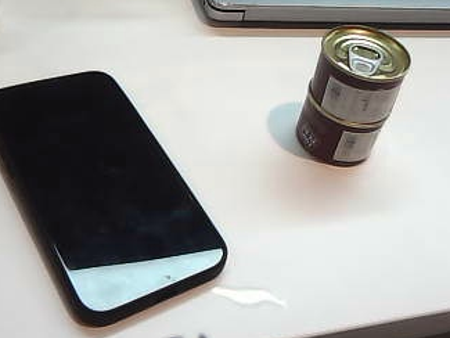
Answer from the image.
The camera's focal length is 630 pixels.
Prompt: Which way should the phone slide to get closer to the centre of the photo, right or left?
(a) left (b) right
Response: (b) right

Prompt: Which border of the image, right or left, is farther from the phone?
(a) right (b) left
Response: (a) right

